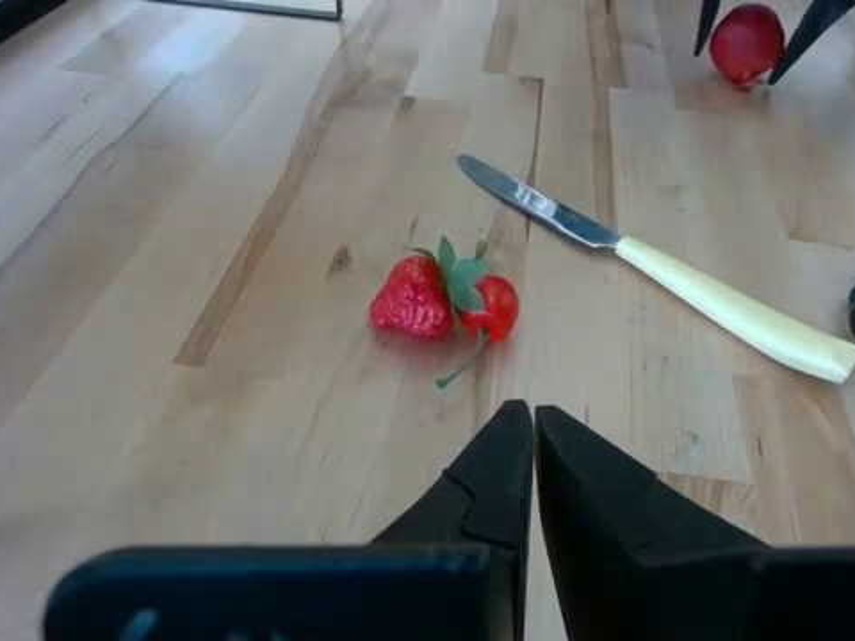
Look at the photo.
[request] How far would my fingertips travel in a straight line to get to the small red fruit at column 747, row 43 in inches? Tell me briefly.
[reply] About 14.9 inches.
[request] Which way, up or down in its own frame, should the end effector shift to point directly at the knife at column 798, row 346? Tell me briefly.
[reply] You'd move down.
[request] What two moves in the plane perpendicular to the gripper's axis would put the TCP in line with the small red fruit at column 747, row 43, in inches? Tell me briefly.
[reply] Go 6.5 inches right and 4.0 inches up.
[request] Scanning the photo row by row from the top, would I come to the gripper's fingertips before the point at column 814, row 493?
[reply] Yes.
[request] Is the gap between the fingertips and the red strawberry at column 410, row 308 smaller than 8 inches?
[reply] Yes.
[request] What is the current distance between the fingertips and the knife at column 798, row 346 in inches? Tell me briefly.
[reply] Roughly 6.6 inches.
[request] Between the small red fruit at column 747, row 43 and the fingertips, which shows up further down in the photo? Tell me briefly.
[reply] The fingertips are further down in the photo.
